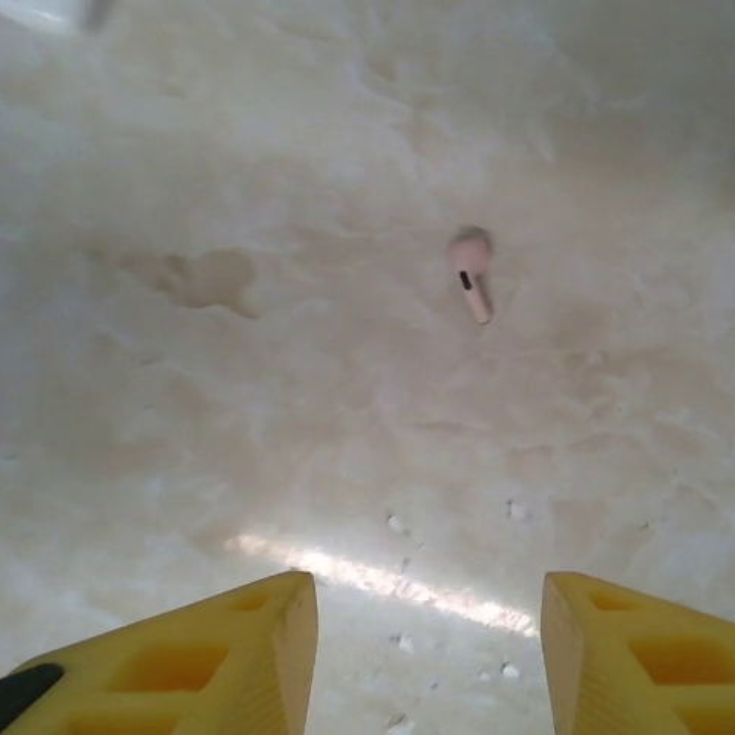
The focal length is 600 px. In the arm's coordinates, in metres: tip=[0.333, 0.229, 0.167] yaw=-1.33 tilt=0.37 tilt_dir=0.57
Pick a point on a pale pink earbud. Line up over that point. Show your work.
Pale pink earbud: pixel (472, 244)
Where the gripper would land: (473, 423)
Error right in the picture ~ -0.001 m
Error up in the picture ~ 0.071 m
Picture right, in the arm's axes = (cos(yaw), sin(yaw)) = (cos(-1.33), sin(-1.33)) = (0.238, -0.971)
Picture up, in the arm's axes = (-sin(yaw), cos(yaw)) = (0.971, 0.238)
Move = error right * picture right + error up * picture up = -0.001 * (0.238, -0.971) + 0.071 * (0.971, 0.238) = (0.069, 0.018) m
Goal = tip + move = (0.333, 0.229) + (0.069, 0.018) = (0.402, 0.247) m
Distance to move = sqrt(0.069**2 + 0.018**2) = 0.071 m
Lined up before moving (within 0.02 m)? 0.071 >= 0.02, so no
